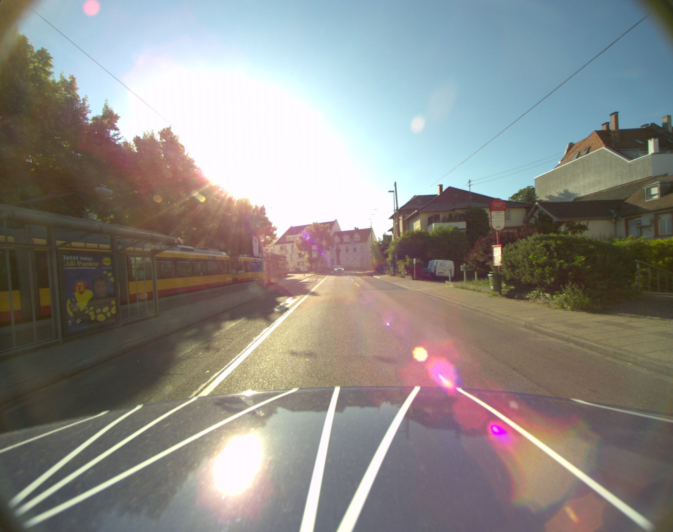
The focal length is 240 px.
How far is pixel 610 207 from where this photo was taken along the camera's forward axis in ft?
82.3

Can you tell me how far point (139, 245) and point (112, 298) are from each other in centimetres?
161

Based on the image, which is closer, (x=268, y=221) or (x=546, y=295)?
(x=546, y=295)

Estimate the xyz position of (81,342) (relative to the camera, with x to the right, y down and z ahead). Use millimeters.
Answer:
(-5934, 1707, 5473)

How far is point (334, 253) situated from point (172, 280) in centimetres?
6315

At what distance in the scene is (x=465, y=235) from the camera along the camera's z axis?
23618 millimetres

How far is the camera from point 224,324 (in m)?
7.19

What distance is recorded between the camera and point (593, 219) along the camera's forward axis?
23775 mm

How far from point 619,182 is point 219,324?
145 feet

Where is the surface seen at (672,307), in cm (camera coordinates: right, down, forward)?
(827, 95, 584)

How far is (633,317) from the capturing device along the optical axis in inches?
211

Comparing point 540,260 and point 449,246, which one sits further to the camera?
point 449,246

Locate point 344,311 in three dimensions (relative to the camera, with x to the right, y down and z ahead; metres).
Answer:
(0.23, 1.53, 8.52)

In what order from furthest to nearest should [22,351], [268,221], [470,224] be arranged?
[268,221] → [470,224] → [22,351]

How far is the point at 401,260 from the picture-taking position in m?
22.4

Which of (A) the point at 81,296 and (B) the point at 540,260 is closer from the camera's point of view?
(A) the point at 81,296

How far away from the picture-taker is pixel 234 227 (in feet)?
96.3

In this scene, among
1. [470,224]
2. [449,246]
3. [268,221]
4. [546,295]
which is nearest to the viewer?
[546,295]

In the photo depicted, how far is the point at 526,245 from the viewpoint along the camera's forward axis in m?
7.77

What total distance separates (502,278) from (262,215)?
1454 inches

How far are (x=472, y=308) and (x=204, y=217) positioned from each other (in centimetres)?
2453

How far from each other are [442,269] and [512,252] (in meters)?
11.4

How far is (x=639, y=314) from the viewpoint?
549cm
